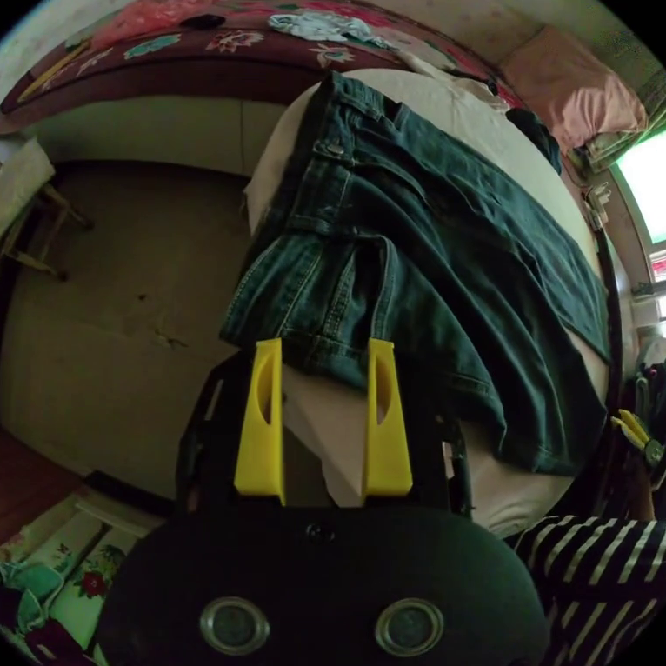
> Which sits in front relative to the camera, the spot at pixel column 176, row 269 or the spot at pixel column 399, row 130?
the spot at pixel column 399, row 130
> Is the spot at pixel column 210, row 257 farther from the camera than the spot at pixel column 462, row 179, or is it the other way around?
the spot at pixel column 210, row 257
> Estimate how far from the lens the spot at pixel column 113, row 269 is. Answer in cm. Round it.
approximately 96 centimeters
